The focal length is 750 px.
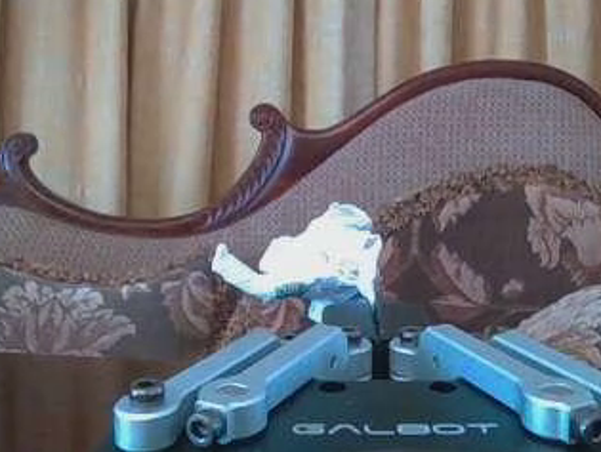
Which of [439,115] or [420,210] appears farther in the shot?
[439,115]

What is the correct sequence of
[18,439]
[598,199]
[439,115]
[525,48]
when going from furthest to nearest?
1. [525,48]
2. [439,115]
3. [598,199]
4. [18,439]

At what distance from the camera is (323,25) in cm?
208.0

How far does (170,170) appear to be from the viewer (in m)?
2.237

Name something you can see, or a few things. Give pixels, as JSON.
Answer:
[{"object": "scrap", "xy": [300, 252]}]

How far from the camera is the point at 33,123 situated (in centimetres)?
225.3

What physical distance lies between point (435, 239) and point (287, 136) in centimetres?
46.3

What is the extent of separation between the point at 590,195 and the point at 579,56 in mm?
879

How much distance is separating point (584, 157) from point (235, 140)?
1.039 metres

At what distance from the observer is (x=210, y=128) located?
218.8cm

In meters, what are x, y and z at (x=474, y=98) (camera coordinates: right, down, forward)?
(0.372, -0.274, 1.566)

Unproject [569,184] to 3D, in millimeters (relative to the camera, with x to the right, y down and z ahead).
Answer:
(497, -78, 1356)

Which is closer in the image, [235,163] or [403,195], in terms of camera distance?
[403,195]

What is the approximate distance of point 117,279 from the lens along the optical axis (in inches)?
60.32

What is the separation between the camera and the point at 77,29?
220.0cm

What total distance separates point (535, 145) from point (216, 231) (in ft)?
2.323

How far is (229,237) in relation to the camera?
5.400 feet

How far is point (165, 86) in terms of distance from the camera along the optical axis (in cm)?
221.3
